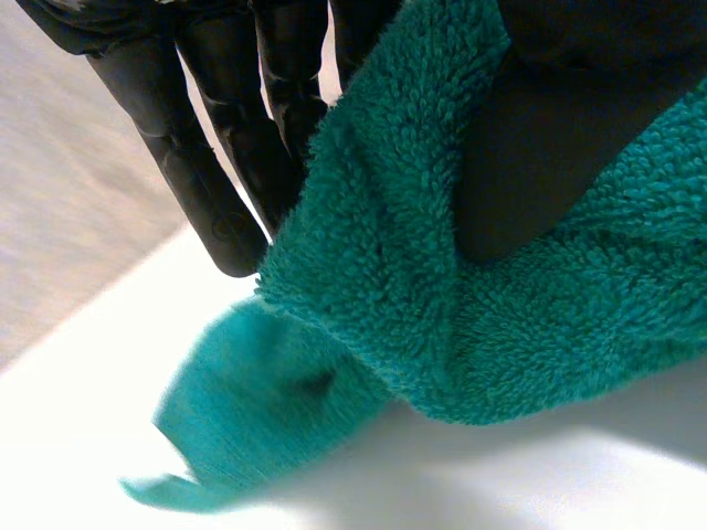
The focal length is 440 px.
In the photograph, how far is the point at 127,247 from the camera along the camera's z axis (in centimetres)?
57.5

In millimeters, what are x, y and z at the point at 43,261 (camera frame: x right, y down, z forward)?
(-374, -9, 517)

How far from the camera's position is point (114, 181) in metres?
0.558

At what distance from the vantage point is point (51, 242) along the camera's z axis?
0.520 meters

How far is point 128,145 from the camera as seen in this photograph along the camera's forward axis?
0.564 meters

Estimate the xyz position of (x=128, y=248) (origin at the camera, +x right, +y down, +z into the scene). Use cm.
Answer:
(-30.2, -2.6, 57.6)

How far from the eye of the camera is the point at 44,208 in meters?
0.512

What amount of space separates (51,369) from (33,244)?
0.527ft

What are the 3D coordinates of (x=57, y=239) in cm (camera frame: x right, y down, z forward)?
(-36.1, -3.6, 52.4)

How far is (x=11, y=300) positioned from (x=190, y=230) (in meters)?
0.218

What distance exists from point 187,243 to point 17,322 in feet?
0.698

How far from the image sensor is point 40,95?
0.500 meters

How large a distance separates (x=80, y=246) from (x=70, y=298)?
0.217ft

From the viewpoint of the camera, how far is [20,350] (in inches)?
20.02

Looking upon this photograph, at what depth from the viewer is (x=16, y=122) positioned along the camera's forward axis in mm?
488

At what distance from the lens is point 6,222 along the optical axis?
491mm
